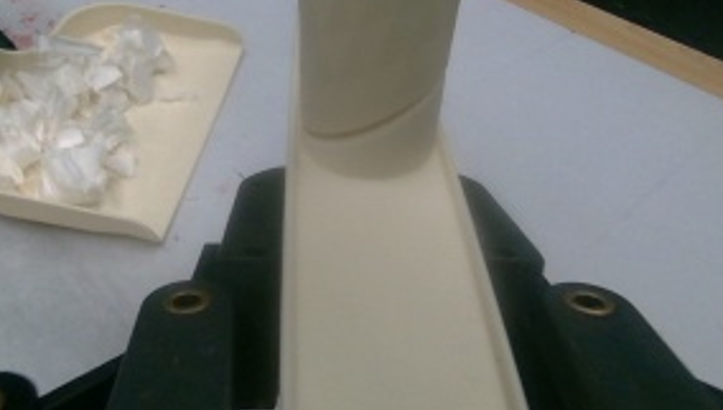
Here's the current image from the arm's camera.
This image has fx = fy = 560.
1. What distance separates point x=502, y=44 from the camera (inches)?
15.7 in
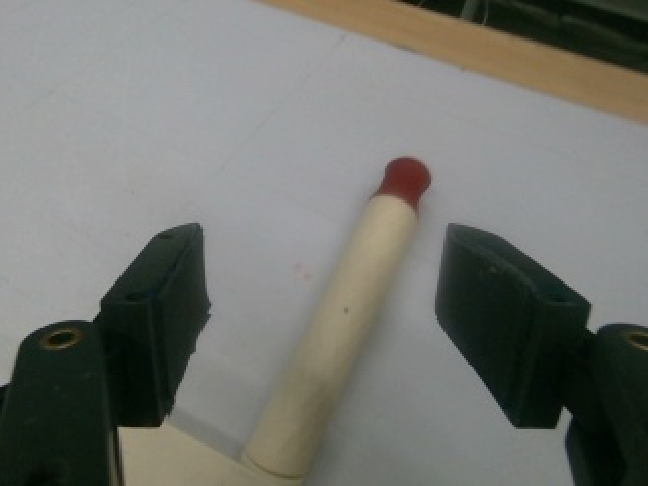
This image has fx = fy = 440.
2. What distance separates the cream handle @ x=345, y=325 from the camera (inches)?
6.3 in
